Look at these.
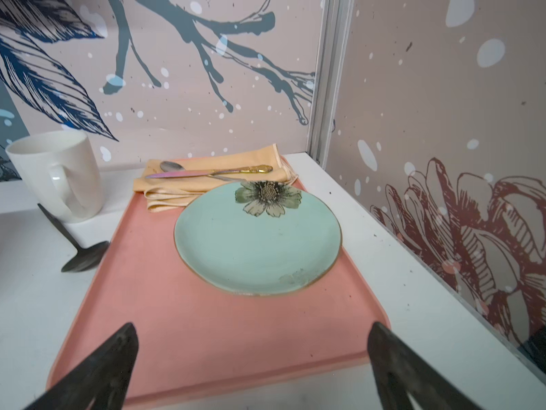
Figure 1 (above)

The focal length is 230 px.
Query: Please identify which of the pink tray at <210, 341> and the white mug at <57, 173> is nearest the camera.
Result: pink tray
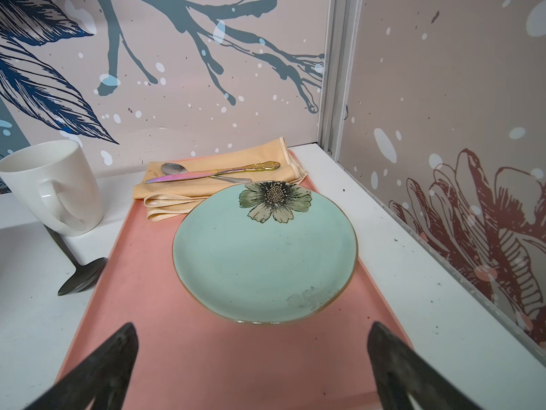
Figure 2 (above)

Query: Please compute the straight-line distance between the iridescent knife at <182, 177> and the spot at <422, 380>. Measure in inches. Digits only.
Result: 14.8
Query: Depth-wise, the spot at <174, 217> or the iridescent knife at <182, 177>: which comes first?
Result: spot at <174, 217>
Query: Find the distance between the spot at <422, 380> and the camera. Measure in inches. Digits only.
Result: 2.8
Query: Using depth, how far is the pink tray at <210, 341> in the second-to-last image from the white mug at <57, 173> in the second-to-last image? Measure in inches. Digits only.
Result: 9.2
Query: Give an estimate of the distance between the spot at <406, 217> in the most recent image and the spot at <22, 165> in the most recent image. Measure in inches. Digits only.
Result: 21.0
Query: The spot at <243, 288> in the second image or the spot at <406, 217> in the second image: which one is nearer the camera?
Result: spot at <243, 288> in the second image
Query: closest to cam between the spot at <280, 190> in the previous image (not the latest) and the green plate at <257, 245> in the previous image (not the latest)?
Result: green plate at <257, 245> in the previous image (not the latest)
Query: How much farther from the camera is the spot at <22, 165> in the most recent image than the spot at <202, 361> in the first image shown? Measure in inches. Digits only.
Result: 2.9
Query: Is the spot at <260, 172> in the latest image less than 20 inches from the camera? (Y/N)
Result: Y
